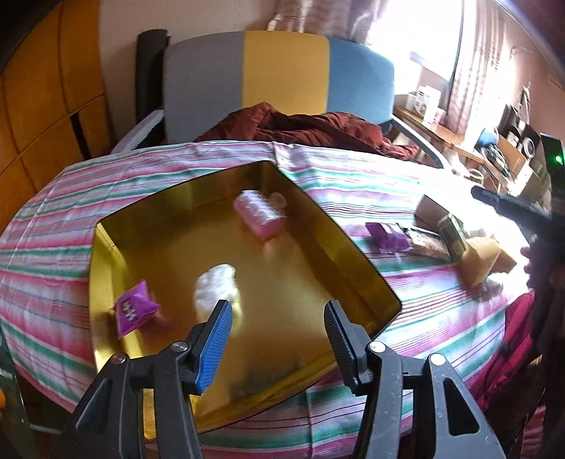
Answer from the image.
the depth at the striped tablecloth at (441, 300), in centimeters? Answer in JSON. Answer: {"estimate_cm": 23.2}
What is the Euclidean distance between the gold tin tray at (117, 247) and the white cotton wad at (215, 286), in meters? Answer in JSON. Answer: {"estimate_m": 0.194}
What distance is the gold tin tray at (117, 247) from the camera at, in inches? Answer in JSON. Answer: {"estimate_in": 10.1}
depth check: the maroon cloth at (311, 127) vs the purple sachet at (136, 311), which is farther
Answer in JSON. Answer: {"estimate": "maroon cloth"}
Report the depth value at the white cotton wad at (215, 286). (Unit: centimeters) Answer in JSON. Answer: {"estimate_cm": 19.0}
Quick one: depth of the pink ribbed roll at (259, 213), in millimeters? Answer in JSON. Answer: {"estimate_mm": 258}
